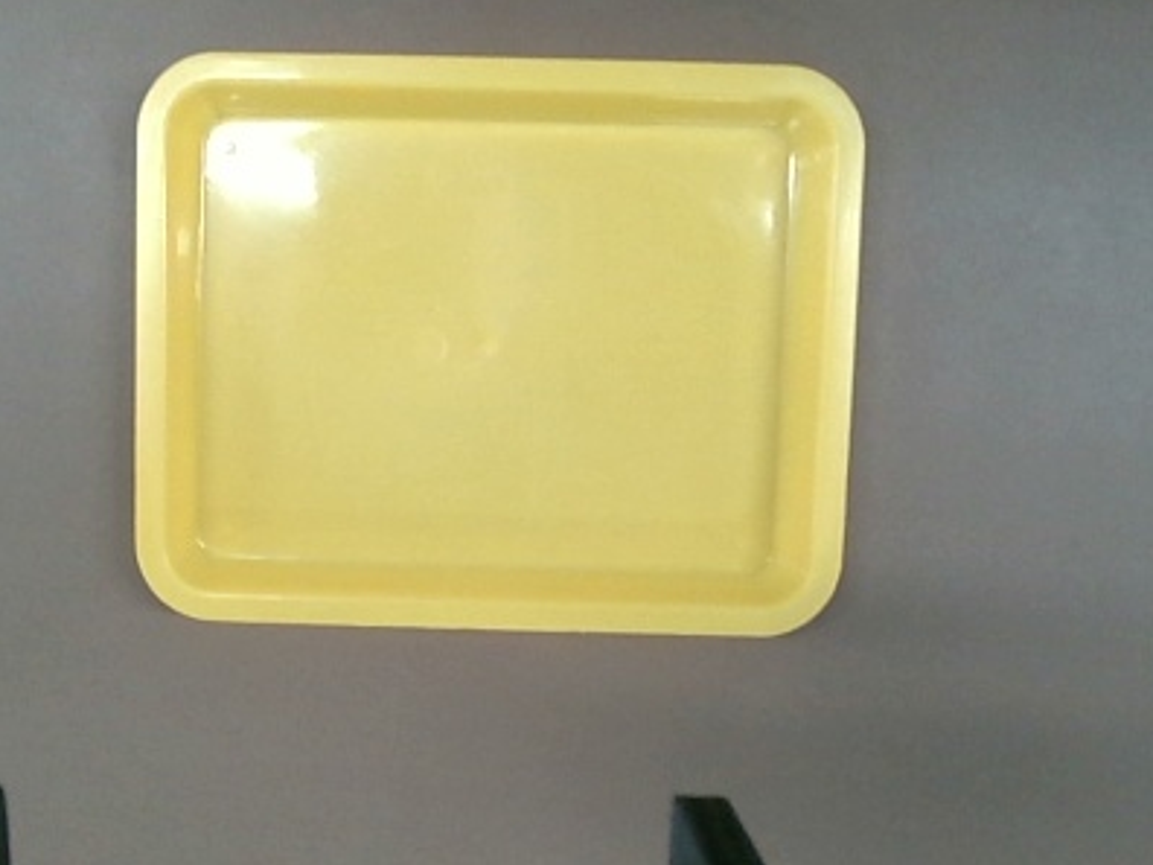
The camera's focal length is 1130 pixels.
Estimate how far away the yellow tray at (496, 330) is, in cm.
53.6
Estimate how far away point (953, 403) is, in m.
0.55
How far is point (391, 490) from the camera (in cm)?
56.0
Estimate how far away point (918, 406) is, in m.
0.55
